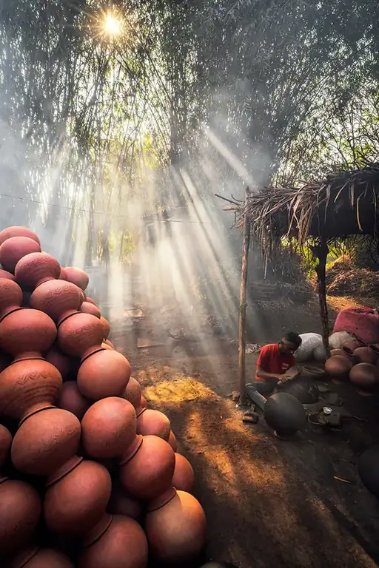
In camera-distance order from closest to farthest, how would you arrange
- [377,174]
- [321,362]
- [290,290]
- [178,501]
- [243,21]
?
[178,501]
[377,174]
[321,362]
[243,21]
[290,290]

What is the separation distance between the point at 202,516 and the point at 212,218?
11536mm

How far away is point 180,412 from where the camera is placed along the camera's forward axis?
4.71 metres

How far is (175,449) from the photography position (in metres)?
2.93

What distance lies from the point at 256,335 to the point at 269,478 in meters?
6.25

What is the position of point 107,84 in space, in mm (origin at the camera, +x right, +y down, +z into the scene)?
(-3569, -8704, 11445)

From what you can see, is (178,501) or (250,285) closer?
(178,501)

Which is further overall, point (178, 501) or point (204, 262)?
point (204, 262)

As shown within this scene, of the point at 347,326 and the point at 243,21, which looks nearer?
the point at 347,326

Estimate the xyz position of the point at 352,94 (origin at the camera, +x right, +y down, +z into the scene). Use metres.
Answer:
(5.81, -6.76, 9.34)

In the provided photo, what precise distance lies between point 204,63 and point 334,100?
5.01 meters

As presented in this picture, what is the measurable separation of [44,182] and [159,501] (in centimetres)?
1600

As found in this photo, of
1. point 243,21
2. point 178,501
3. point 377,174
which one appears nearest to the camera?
point 178,501

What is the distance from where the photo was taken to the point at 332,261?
56.0 ft

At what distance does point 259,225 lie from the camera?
4.66 metres

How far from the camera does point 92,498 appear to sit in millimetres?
1840

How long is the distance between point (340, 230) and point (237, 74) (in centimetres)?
796

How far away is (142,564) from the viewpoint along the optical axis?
1.88 metres

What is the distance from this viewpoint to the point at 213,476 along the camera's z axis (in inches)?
125

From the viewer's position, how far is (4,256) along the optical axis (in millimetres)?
3020

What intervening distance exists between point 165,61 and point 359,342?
39.9 ft

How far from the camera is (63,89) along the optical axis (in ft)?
37.8

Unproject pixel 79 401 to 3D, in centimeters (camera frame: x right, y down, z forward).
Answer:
(-100, 107, 239)
